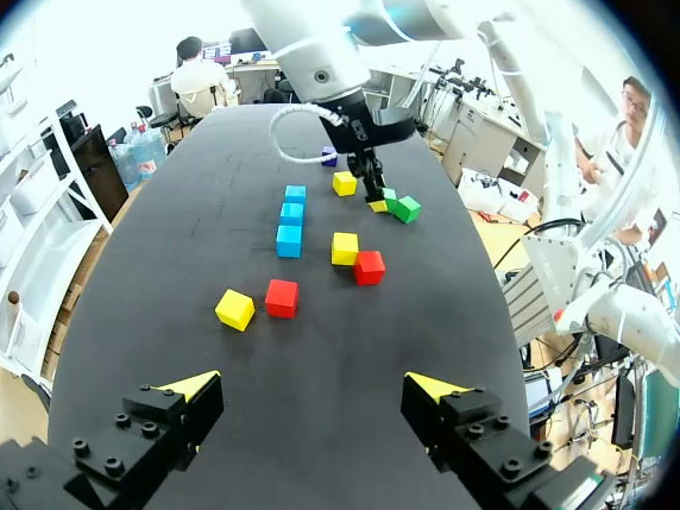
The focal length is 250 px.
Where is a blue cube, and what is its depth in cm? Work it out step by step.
Pixel: (290, 234)
Opposite edges: (288, 226), (288, 257)
Span in the image = 257 − 226 = 31 px
Physical span ≈ 4.0 cm
Distance = focal length × physical span ÷ span in the image = 250 × 4.0 ÷ 31 = 32.3 cm
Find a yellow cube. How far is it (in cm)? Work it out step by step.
Pixel: (234, 309)
Opposite edges: (220, 302), (251, 317)
Span in the image = √((251 − 220)² + (317 − 302)²) = 34 px
Physical span ≈ 3.8 cm
Distance = focal length × physical span ÷ span in the image = 250 × 3.8 ÷ 34 = 27.9 cm
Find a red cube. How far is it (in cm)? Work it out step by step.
Pixel: (282, 294)
Opposite edges: (279, 317), (284, 280)
Span in the image = √((284 − 279)² + (317 − 280)²) = 37 px
Physical span ≈ 4.1 cm
Distance = focal length × physical span ÷ span in the image = 250 × 4.1 ÷ 37 = 27.7 cm
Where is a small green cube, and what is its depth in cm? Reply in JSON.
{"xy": [409, 208], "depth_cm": 36.0}
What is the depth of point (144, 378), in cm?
22.9
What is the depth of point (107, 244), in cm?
33.3
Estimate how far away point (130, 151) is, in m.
1.395
